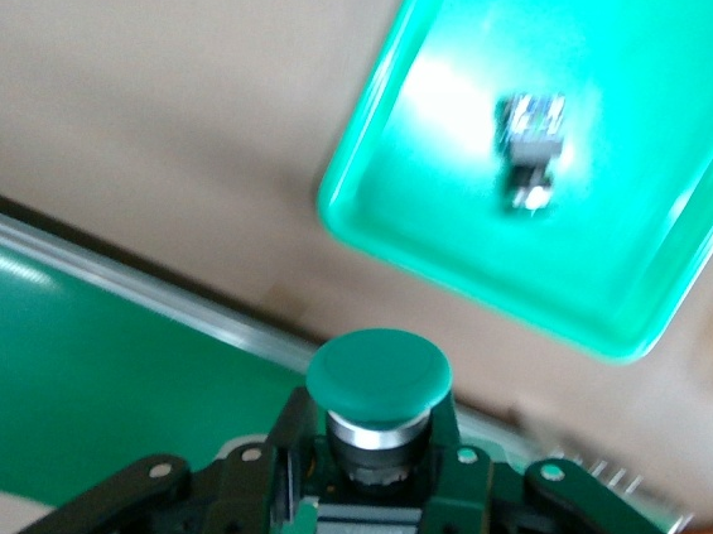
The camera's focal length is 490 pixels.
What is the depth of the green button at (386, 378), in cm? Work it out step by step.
Real span: about 3.7 cm
Opposite edges: (312, 360), (445, 393)
Apparent span = sqrt((445 - 312)^2 + (393 - 360)^2) = 137 px
Depth = focal length * real span / apparent span = 490 * 3.7 / 137 = 13.2 cm
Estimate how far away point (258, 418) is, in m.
0.287
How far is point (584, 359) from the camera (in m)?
0.366
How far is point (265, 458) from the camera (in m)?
0.115
